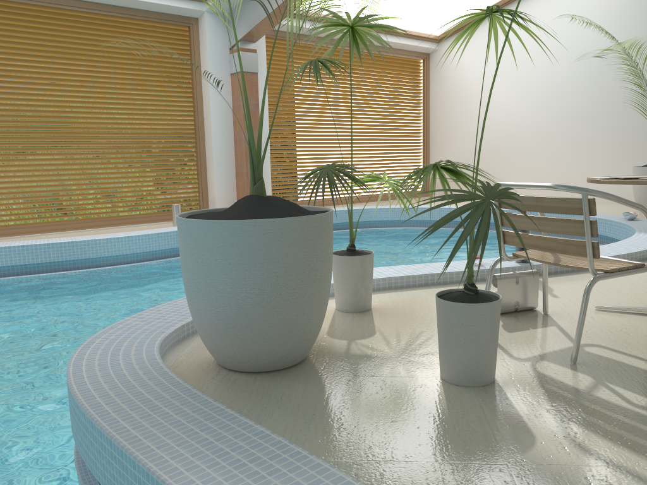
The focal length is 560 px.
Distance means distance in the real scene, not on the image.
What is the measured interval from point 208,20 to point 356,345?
703 cm

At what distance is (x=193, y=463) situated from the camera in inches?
57.7

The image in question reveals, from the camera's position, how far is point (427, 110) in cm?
1189

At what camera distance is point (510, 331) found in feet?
9.02

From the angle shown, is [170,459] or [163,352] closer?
[170,459]

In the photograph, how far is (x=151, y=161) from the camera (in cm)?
838

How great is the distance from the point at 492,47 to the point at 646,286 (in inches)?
321

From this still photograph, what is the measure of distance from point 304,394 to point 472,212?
2.97 ft

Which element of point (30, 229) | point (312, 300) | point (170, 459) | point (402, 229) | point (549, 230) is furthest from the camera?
point (402, 229)

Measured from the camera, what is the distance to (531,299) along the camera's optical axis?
3.08 meters

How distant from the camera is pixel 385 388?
2.11 m

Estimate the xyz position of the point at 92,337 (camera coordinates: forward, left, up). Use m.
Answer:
(2.56, 1.06, -0.44)

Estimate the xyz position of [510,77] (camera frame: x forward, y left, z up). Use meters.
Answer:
(10.41, -3.48, 3.06)

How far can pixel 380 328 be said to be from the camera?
112 inches

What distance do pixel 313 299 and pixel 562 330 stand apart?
4.32 ft

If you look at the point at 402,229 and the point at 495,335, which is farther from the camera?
the point at 402,229

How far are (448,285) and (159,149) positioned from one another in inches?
237

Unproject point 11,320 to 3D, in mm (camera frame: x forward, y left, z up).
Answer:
(4145, 2311, -577)

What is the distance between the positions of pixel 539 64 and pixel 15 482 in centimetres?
1018

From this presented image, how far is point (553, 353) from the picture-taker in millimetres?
2420

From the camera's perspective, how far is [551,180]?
32.9 ft

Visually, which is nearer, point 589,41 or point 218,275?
point 218,275

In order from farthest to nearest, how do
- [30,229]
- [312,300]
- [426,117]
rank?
[426,117] > [30,229] > [312,300]
